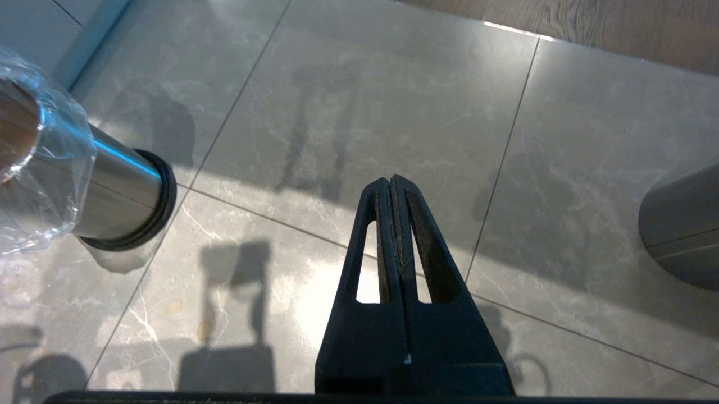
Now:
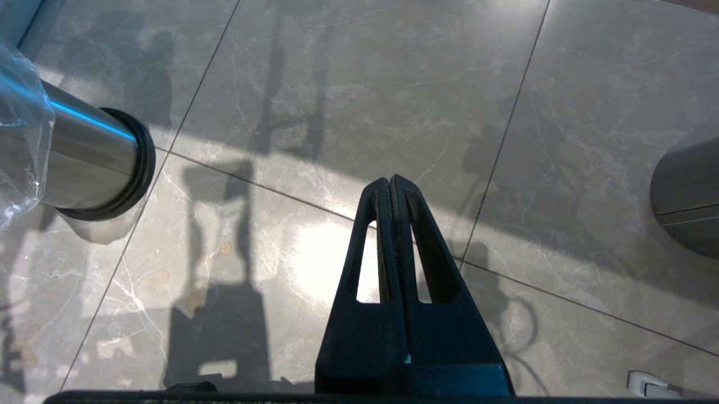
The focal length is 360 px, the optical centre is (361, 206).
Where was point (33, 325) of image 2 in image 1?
[48, 352]
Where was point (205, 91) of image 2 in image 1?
[226, 134]
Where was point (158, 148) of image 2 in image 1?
[180, 185]
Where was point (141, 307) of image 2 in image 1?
[153, 335]
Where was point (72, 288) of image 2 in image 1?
[88, 316]
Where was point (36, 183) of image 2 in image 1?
[74, 209]
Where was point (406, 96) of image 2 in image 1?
[407, 139]
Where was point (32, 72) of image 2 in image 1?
[82, 115]
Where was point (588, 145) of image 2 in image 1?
[577, 182]
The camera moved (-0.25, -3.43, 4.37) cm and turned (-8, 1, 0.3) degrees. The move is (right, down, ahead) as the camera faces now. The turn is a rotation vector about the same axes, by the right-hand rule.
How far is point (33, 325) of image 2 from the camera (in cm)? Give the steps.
In image 1: (48, 352)
Lens distortion: small
With the camera's turn undone = (48, 352) rotated by (8, -1, -0.3) degrees = (52, 300)
Disparity in y = 300 - 325 = -25 px
Pixels from centre = 300 - 206 = 94 px
Depth = (focal length * move down - pixels from centre * move ahead) / disparity = (360 * (-3.43) - 94 * 4.37) / (-25) = (-1234.8 - 410.78) / (-25) = -1645.58 / (-25) = 65.8 cm
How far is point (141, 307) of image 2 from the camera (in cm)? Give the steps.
In image 1: (153, 335)
Lens distortion: small
With the camera's turn undone = (153, 335) rotated by (8, -1, -0.3) degrees = (153, 283)
Disparity in y = 283 - 307 = -24 px
Pixels from centre = 283 - 206 = 77 px
Depth = (focal length * move down - pixels from centre * move ahead) / disparity = (360 * (-3.43) - 77 * 4.37) / (-24) = (-1234.8 - 336.49) / (-24) = -1571.29 / (-24) = 65.5 cm
